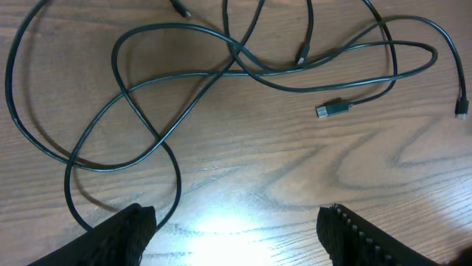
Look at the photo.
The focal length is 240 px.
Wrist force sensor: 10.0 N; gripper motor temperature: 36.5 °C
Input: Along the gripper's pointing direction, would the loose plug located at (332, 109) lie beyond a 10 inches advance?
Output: no
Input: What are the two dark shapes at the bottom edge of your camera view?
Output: Probably your gripper's fingers
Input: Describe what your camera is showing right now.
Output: Dark cables with small metal-tipped connectors lie loosely looped across a wood-grain surface, with two dark gripper fingers at the bottom of the view.
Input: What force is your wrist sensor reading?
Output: 10.0 N
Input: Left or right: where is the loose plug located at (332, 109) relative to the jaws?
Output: right
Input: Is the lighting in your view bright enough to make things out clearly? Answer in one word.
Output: Yes
